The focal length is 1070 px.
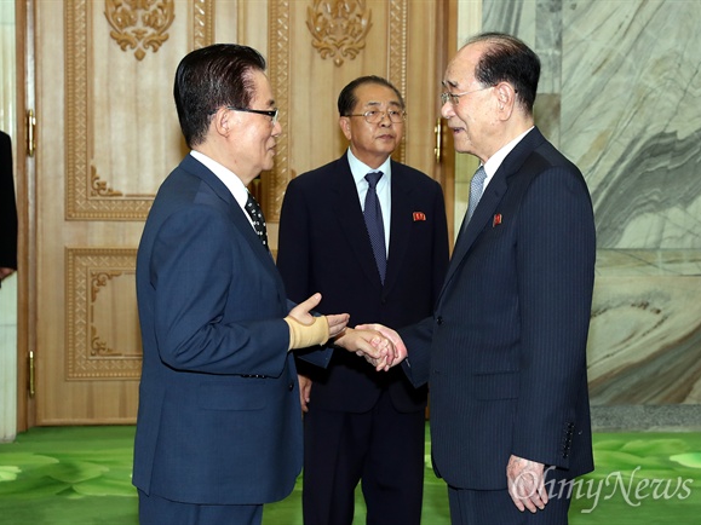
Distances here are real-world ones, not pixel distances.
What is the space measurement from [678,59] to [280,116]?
7.93ft

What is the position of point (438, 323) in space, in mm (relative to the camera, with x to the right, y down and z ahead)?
(239, 165, 2892)

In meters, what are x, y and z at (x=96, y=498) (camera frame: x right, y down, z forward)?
(-1.20, 1.11, 5.04)

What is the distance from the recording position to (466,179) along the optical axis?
20.9ft

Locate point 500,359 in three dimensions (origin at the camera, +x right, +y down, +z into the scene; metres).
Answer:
(0.37, 0.24, 2.67)

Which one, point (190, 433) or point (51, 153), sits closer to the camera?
point (190, 433)

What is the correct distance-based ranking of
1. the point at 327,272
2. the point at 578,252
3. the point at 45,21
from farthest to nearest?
the point at 45,21 → the point at 327,272 → the point at 578,252

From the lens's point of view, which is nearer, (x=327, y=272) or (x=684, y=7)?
(x=327, y=272)

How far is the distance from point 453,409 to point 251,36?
13.6 feet

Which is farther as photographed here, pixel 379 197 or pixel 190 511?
pixel 379 197

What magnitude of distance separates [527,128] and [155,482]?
4.31 ft

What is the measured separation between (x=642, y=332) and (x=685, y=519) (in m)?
1.85

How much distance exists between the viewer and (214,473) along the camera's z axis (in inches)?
101

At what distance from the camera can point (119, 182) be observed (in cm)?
645

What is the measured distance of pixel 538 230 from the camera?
2.55 metres

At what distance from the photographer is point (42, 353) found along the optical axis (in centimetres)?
646

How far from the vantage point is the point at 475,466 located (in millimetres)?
2702

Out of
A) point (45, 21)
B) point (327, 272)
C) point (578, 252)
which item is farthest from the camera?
point (45, 21)

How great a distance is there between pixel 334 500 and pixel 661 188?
3.42m

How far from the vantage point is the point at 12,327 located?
6254mm

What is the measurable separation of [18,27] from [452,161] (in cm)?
265

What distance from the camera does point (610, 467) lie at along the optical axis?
5.71 meters

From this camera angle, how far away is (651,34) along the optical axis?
6380mm
